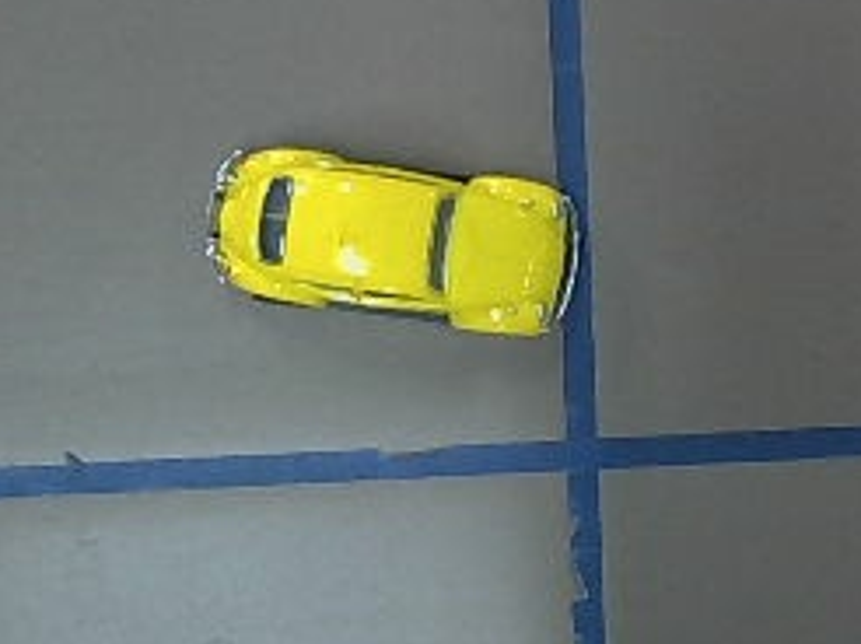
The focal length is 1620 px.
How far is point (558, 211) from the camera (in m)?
0.490
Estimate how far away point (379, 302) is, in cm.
49.2
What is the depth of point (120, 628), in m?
0.518
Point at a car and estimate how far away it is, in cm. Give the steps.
Location: (316, 229)
Endpoints: (213, 214), (577, 266)
Apparent size = √((577 − 213)² + (266 − 214)²) = 368 px
Real size ≈ 11.2 cm
Depth = focal length × real size / apparent size = 1620 × 11.2 / 368 = 49.3 cm
